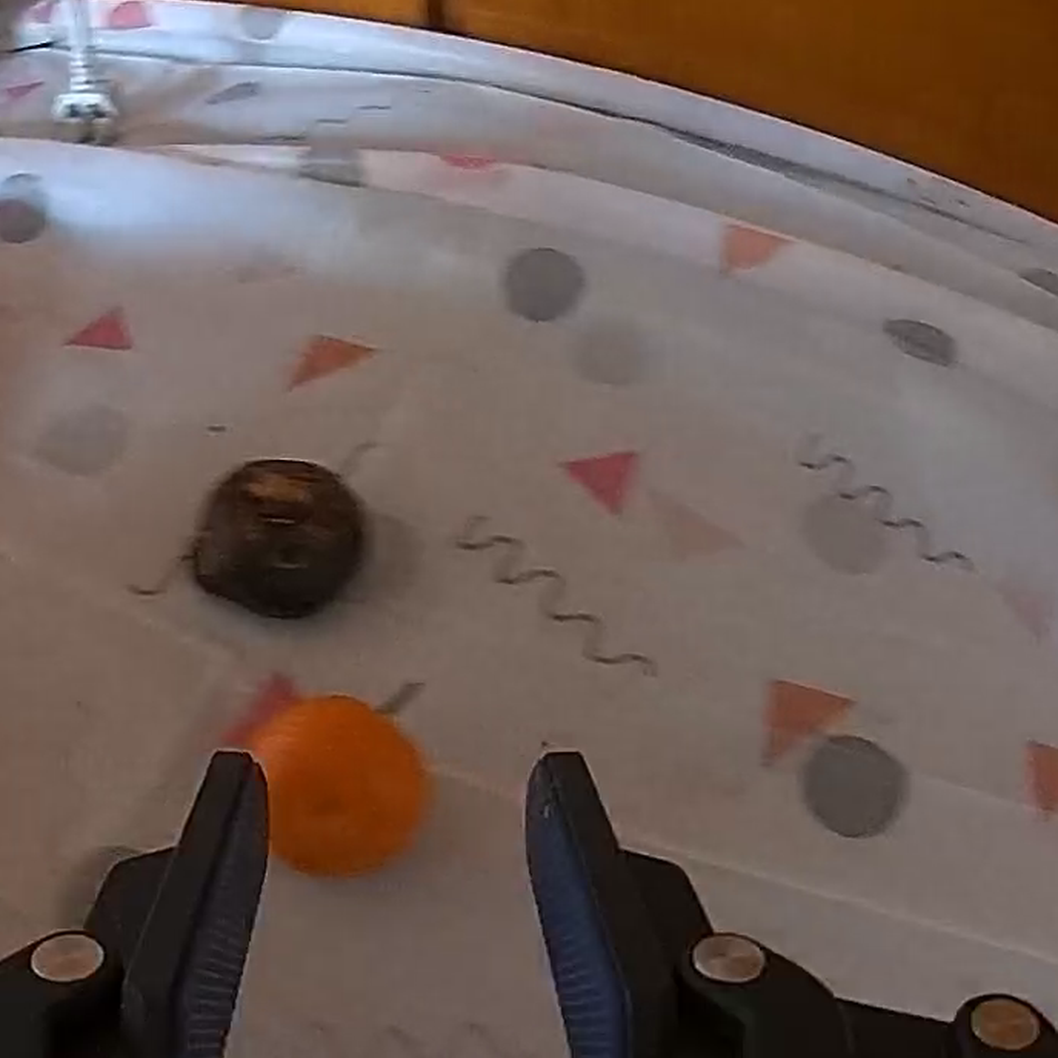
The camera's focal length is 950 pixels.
Which way, left or right, is the wrong direction to pan the camera to centre the dark wrinkled fruit at pixel (282, 525)?
Answer:
Right.
To push the orange at pixel (351, 788) off the nearer of the photo's left and right edges, which side of it do I poke, left or right?
Answer:
Right.
